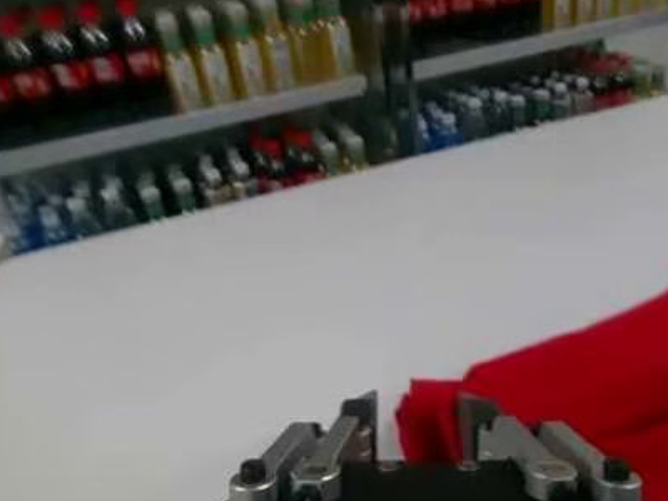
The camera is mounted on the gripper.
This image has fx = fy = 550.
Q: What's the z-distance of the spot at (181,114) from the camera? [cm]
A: About 125.8 cm from the camera.
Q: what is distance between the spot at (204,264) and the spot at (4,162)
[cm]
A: Roughly 93.2 cm.
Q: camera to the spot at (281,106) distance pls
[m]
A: Close to 1.309 m.
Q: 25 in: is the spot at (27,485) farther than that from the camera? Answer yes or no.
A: no
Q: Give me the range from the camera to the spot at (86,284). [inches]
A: 18.4 in, roughly.
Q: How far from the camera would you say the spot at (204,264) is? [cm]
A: It's about 46.2 cm away.
